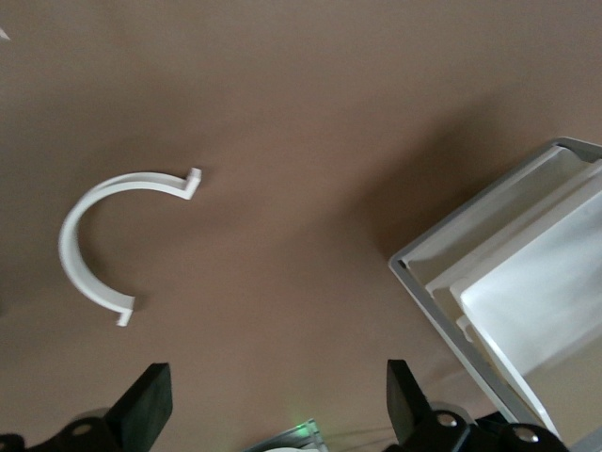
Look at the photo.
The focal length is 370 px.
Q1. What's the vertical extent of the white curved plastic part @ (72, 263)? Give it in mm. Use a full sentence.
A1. As it sits, the white curved plastic part @ (72, 263) is 21 mm tall.

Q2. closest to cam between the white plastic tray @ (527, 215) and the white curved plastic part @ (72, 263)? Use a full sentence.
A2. Of the two, the white plastic tray @ (527, 215) and the white curved plastic part @ (72, 263), the one nearest the camera is the white curved plastic part.

